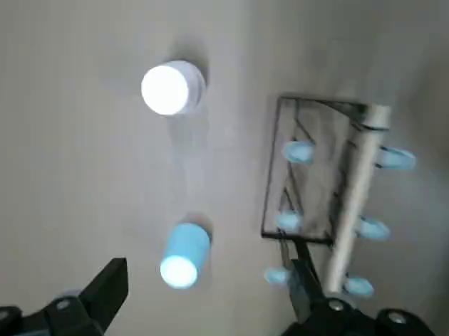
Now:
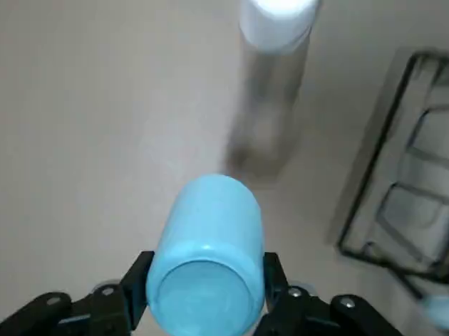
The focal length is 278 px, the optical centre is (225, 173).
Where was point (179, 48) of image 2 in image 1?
[117, 118]
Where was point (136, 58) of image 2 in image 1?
[90, 131]
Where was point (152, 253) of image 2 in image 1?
on the gripper
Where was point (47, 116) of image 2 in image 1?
[41, 183]
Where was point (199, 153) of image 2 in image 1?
[153, 187]
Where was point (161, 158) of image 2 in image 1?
[128, 195]
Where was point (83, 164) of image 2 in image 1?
[76, 211]
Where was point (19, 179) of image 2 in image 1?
[35, 230]
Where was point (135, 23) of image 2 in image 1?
[81, 107]
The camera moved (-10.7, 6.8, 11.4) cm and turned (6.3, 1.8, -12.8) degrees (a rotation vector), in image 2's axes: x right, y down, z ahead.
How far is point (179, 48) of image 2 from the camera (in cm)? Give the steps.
In image 1: (117, 118)
Lens distortion: small
Corrected for the turn = (117, 118) rotated by (-6.3, -1.8, 12.8) degrees = (121, 125)
Disparity in y = 125 - 48 = 77 px
Pixels from centre = 125 - 173 = -48 px
Depth = (focal length * move down - pixels from centre * move ahead) / disparity = (278 * 6.8 - (-48) * 11.4) / 77 = (1890.4 - (-547.2)) / 77 = 2437.6 / 77 = 31.7 cm
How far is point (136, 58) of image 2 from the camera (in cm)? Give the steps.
In image 1: (90, 131)
Lens distortion: small
Corrected for the turn = (90, 131) rotated by (-6.3, -1.8, 12.8) degrees = (91, 132)
Disparity in y = 132 - 58 = 74 px
Pixels from centre = 132 - 173 = -41 px
Depth = (focal length * move down - pixels from centre * move ahead) / disparity = (278 * 6.8 - (-41) * 11.4) / 74 = (1890.4 - (-467.4)) / 74 = 2357.8 / 74 = 31.9 cm
